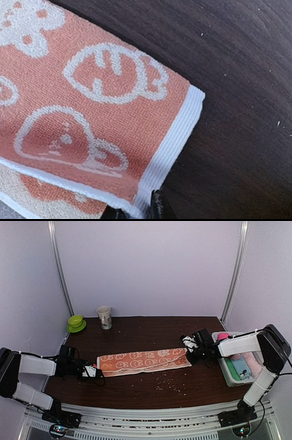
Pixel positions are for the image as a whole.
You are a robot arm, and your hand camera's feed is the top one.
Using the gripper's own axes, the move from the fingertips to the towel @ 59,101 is five centimetres to the left, three centimetres up and four centimetres forward.
